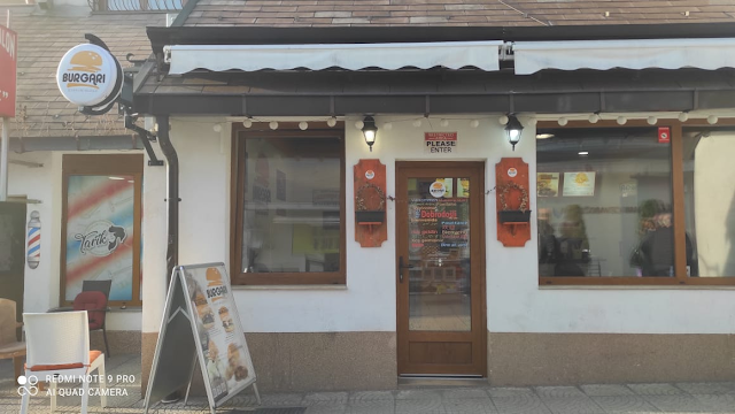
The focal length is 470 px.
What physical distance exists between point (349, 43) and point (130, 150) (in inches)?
152

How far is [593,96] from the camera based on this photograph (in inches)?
182

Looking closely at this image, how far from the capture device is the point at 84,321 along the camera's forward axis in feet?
14.4

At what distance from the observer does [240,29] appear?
16.0ft

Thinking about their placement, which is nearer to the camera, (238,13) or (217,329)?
(217,329)

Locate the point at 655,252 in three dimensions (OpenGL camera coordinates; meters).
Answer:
(3.33, -0.52, -5.39)

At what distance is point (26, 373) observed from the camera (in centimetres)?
425

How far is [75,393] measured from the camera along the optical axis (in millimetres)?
5234

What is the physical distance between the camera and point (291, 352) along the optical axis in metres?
5.12

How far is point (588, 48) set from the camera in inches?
174

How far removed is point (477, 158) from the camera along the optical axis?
526 centimetres

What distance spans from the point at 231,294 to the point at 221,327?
1.31ft

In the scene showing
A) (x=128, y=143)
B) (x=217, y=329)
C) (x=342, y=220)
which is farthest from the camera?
(x=128, y=143)

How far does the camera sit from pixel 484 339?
5.33m

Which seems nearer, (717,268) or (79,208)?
(717,268)

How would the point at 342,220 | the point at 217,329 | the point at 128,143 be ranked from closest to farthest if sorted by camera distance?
the point at 217,329 → the point at 342,220 → the point at 128,143

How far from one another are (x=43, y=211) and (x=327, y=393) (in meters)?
5.22

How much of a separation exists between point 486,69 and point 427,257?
2200 millimetres

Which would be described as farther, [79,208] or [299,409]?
[79,208]

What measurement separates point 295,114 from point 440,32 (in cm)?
175

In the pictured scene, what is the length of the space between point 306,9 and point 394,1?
46.3 inches

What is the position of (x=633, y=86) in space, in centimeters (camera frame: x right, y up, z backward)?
(270, 122, -472)

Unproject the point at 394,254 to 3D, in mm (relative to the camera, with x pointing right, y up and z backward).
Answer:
(301, -532, -5191)
